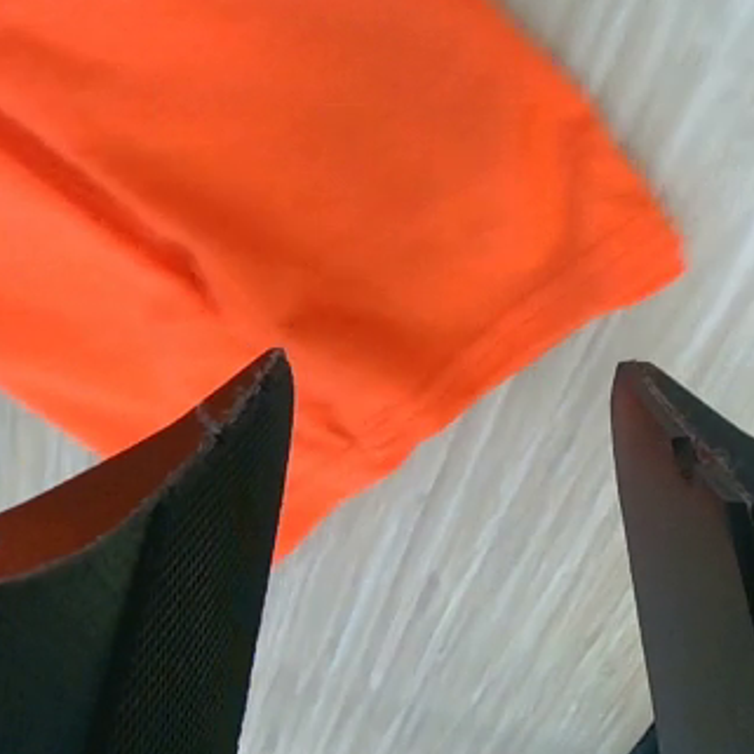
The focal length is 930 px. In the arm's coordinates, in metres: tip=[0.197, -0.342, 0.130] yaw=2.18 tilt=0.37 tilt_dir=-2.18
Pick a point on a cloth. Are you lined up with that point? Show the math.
Cloth: pixel (118, 90)
Spot straight below the gripper: (518, 110)
Offset right in the picture ≈ -0.113 m
Offset up in the picture ≈ 0.001 m
Picture right, in the arm's axes = (cos(yaw), sin(yaw)) = (cos(2.18), sin(2.18)) = (-0.572, 0.820)
Picture up, in the arm's axes = (-sin(yaw), cos(yaw)) = (-0.820, -0.572)
Move = offset right * picture right + offset up * picture up = -0.113 * (-0.572, 0.820) + 0.001 * (-0.820, -0.572) = (0.064, -0.093) m
Target = tip + move = (0.197, -0.342) + (0.064, -0.093) = (0.261, -0.435) m
Length of the move = sqrt(0.064^2 + (-0.093)^2) = 0.113 m
Lined up (within 0.02 m)? 0.113 >= 0.02, so no
